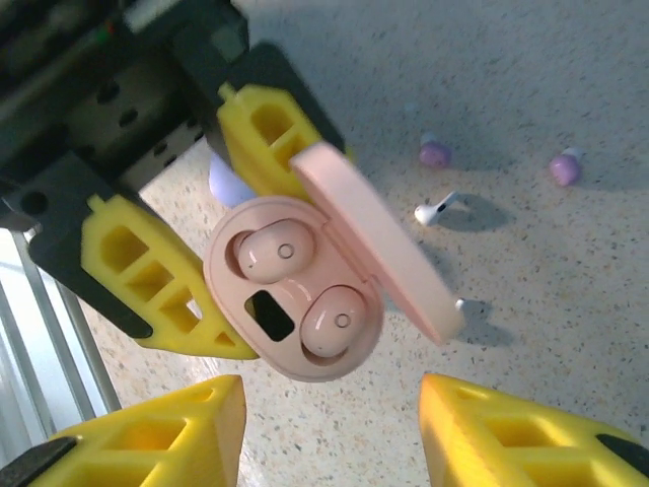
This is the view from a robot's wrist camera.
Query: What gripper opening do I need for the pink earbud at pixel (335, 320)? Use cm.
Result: About 1.5 centimeters across.
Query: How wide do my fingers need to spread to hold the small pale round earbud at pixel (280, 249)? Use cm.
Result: Best guess: 1.4 centimeters.
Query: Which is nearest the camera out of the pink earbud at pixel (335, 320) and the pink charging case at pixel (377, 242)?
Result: That would be the pink charging case.
